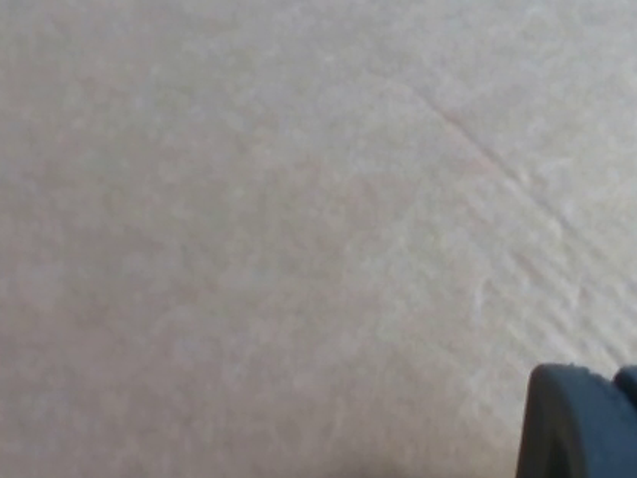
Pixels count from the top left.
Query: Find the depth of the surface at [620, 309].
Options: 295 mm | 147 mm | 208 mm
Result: 147 mm
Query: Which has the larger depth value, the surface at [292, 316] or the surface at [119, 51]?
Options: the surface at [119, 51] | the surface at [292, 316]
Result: the surface at [119, 51]
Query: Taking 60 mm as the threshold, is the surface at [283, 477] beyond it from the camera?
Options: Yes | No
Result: Yes
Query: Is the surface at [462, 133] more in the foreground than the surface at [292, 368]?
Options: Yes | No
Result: No
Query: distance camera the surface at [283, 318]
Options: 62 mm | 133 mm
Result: 133 mm
